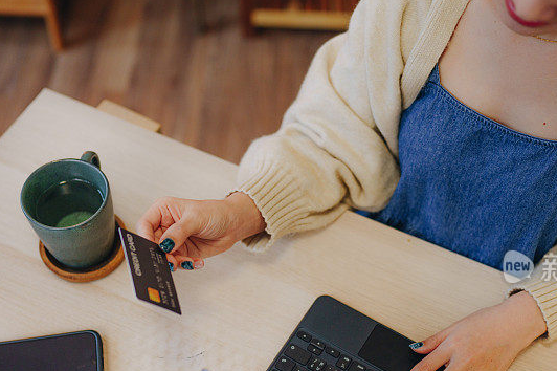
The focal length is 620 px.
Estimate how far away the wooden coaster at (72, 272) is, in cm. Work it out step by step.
Endpoints: (39, 256), (126, 226)
True size: about 12.2 cm
Size in the image = sqrt((126 - 39)^2 + (256 - 226)^2) = 92 px
Depth = focal length * true size / size in the image = 620 * 12.2 / 92 = 82.2 cm
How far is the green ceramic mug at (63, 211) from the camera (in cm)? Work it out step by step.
Endpoints: (51, 161), (94, 266)
True size: about 14.5 cm
Size in the image = sqrt((94 - 51)^2 + (266 - 161)^2) = 113 px
Depth = focal length * true size / size in the image = 620 * 14.5 / 113 = 79.6 cm
